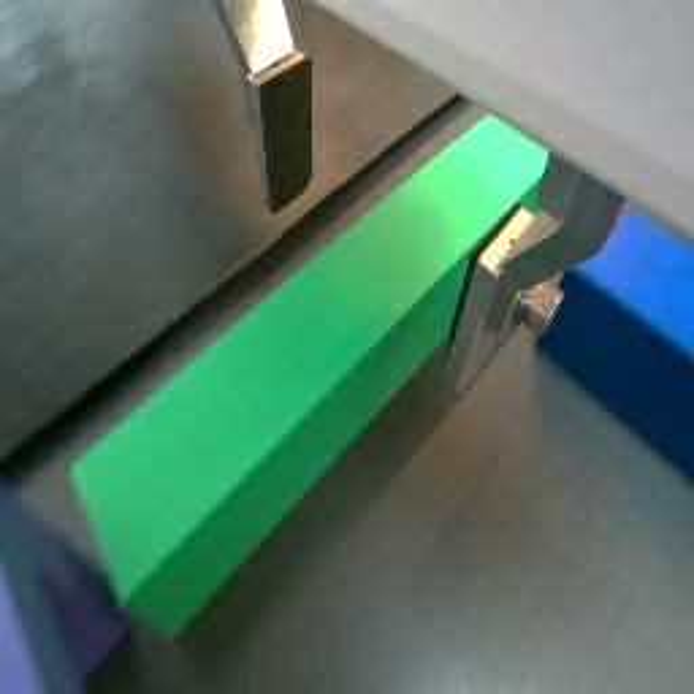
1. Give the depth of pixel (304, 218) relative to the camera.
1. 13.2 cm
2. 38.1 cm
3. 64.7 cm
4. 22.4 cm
4
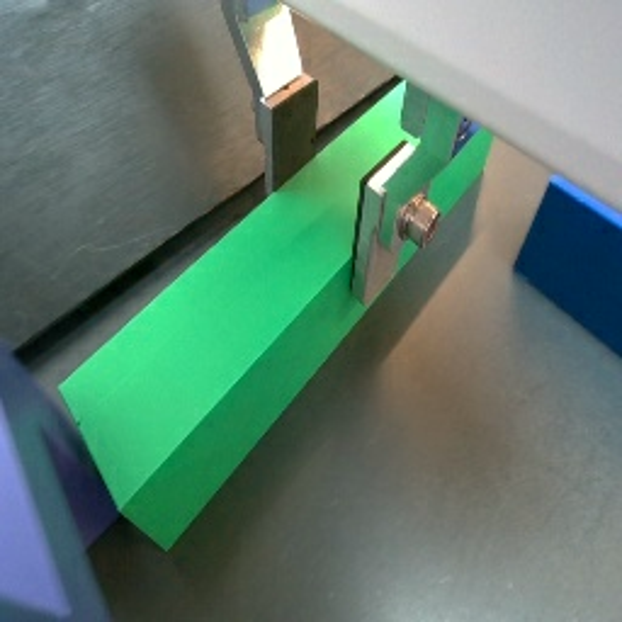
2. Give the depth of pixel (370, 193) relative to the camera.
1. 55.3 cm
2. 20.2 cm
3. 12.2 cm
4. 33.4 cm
3
